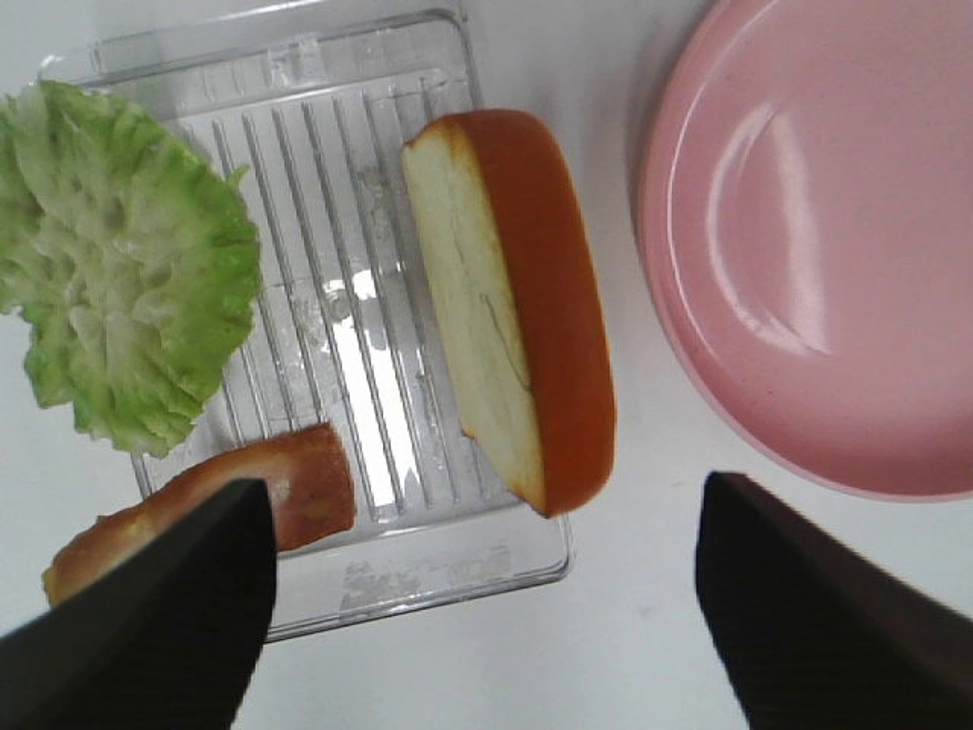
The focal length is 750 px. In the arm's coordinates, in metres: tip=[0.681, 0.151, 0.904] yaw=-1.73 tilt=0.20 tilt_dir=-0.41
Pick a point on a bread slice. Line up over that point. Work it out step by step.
Bread slice: pixel (545, 358)
Spot straight below the gripper: (454, 358)
Offset right in the image ~ 0.015 m
Offset up in the image ~ 0.023 m
Image right, in the arm's axes = (cos(yaw), sin(yaw)) = (cos(-1.73), sin(-1.73)) = (-0.159, -0.987)
Image up, in the arm's axes = (-sin(yaw), cos(yaw)) = (0.987, -0.159)
Move = offset right * image right + offset up * image up = 0.015 * (-0.159, -0.987) + 0.023 * (0.987, -0.159) = (0.020, -0.018) m
Target = tip + move = (0.681, 0.151) + (0.020, -0.018) = (0.701, 0.133) m
Distance to move = sqrt(0.020**2 + (-0.018)**2) = 0.027 m
Already lined up (within 0.02 m)? 0.027 >= 0.02, so no
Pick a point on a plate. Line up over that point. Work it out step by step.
Plate: pixel (806, 196)
Spot straight below the gripper: (454, 358)
Offset right in the image ~ 0.134 m
Offset up in the image ~ 0.058 m
Image right, in the arm's axes = (cos(yaw), sin(yaw)) = (cos(-1.73), sin(-1.73)) = (-0.159, -0.987)
Image up, in the arm's axes = (-sin(yaw), cos(yaw)) = (0.987, -0.159)
Move = offset right * image right + offset up * image up = 0.134 * (-0.159, -0.987) + 0.058 * (0.987, -0.159) = (0.036, -0.141) m
Target = tip + move = (0.681, 0.151) + (0.036, -0.141) = (0.717, 0.010) m
Distance to move = sqrt(0.036**2 + (-0.141)**2) = 0.146 m
Already lined up (within 0.02 m)? 0.146 >= 0.02, so no
